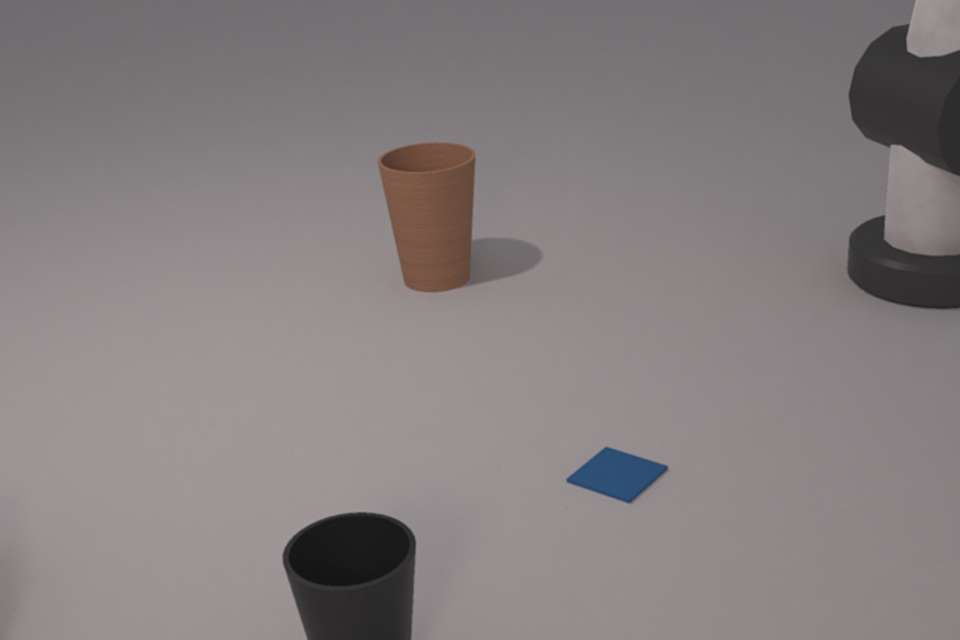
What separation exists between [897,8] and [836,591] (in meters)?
1.446

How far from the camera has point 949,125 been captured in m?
0.942

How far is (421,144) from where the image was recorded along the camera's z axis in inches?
43.82

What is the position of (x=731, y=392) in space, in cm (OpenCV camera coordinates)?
(17.5, 5.0, 90.9)

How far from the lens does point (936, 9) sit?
0.954 metres

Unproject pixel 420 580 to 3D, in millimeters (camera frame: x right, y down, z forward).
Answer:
(-34, 147, 735)

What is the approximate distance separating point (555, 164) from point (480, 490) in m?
0.636

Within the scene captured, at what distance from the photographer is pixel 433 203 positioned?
1057 mm

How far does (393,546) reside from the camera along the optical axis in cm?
65.8

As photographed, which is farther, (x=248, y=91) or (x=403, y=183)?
(x=248, y=91)

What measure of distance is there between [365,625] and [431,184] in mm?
499

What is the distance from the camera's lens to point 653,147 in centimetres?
141.6

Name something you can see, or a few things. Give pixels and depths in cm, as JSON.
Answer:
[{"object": "cup", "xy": [431, 212], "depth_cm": 106.1}]

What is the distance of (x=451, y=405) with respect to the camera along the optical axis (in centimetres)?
91.8

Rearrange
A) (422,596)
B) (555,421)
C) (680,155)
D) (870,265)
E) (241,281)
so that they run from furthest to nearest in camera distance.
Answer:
1. (680,155)
2. (241,281)
3. (870,265)
4. (555,421)
5. (422,596)

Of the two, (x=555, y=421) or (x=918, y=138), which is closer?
(x=555, y=421)

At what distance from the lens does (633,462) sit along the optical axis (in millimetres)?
829

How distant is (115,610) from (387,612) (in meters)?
0.193
